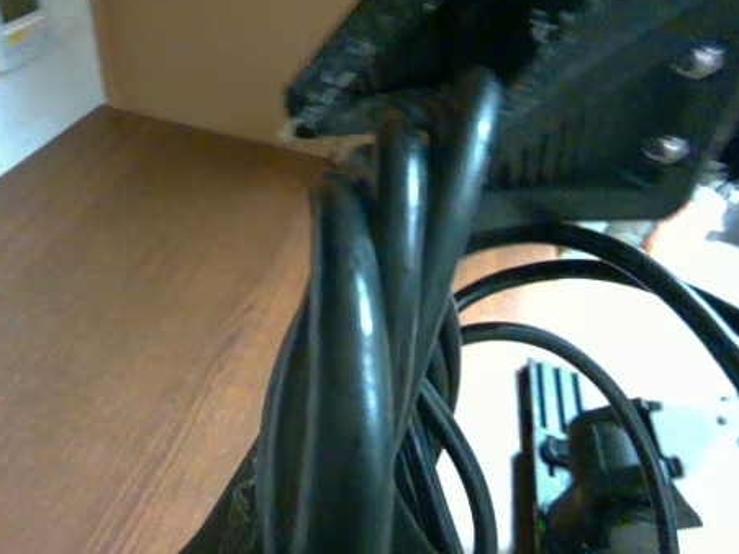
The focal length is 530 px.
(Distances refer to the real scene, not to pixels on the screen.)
> Q: distance between the spot at pixel (148,431) and the spot at pixel (169,153)? Use a full sentence.
Between the spot at pixel (148,431) and the spot at pixel (169,153), the distance is 0.508 meters.
> Q: distance between the spot at pixel (285,56) and the spot at pixel (130,315)? Use a full sentence.
Between the spot at pixel (285,56) and the spot at pixel (130,315), the distance is 0.472 meters.
> Q: distance between the spot at pixel (40,49) and the spot at pixel (267,282)? Use a full sentence.
Between the spot at pixel (40,49) and the spot at pixel (267,282), the distance is 0.485 meters.
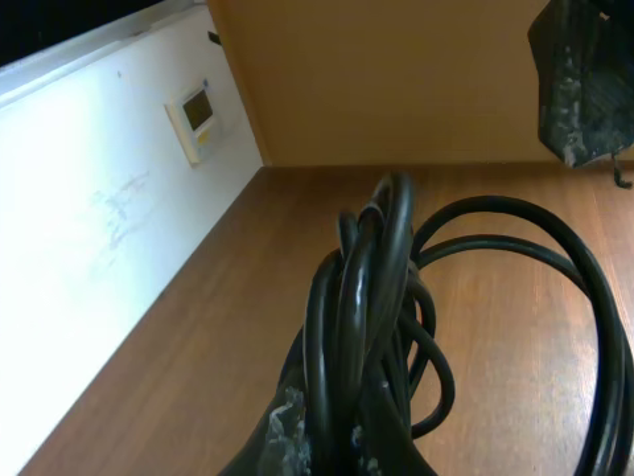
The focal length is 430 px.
> Q: distance between the spot at pixel (449,171) and the spot at pixel (588,138)? Use a full sentence.
Between the spot at pixel (449,171) and the spot at pixel (588,138), the distance is 0.787 meters.
> Q: distance between the spot at pixel (362,169) and the spot at pixel (482,228)? Use a full sentence.
Between the spot at pixel (362,169) and the spot at pixel (482,228), the distance is 0.332 meters.
> Q: distance between the spot at pixel (387,103) and the spot at pixel (110,193)? Use a full sentence.
Between the spot at pixel (387,103) and the spot at pixel (110,193), the distance is 0.544 meters.
